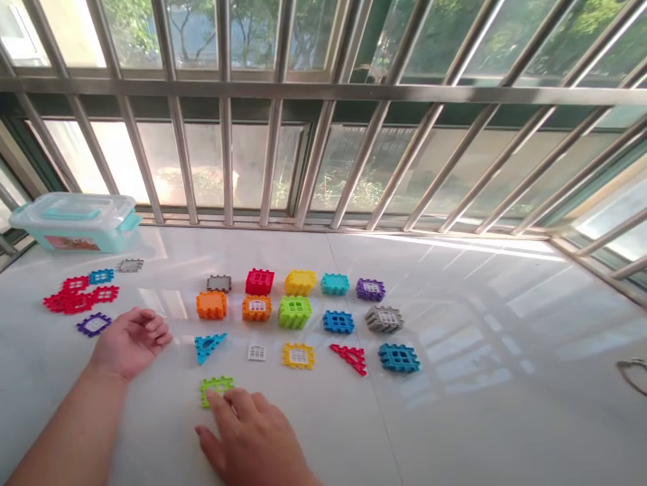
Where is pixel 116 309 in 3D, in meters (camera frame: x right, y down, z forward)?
(-0.404, 0.174, 0.460)

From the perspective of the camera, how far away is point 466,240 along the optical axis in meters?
0.97

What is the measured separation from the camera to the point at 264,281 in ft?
1.79

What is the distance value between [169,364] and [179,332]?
71 mm

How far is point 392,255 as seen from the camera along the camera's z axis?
3.175 feet

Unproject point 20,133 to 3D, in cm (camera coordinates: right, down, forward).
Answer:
(-70.1, -34.6, 50.1)

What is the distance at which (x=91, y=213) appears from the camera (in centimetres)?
52.6

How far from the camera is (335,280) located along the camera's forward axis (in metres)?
0.61

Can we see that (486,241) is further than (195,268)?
Yes

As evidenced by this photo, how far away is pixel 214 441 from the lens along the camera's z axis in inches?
12.23

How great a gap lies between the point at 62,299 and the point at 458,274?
1169 mm

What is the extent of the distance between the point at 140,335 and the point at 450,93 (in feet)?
2.53

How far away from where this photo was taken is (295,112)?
2.062 feet

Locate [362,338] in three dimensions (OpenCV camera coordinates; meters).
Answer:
(0.065, 0.233, 0.546)

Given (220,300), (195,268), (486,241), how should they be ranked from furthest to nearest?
(486,241) > (195,268) > (220,300)

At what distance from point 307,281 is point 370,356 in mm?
199

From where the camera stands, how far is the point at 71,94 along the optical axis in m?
0.43

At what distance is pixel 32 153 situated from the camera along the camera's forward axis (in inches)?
21.13

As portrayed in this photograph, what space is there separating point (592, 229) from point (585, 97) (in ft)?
1.65

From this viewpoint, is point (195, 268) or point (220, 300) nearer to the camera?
point (220, 300)

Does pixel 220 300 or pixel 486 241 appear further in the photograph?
pixel 486 241

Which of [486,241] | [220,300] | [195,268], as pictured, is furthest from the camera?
[486,241]

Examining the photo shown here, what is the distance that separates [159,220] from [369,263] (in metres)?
0.69
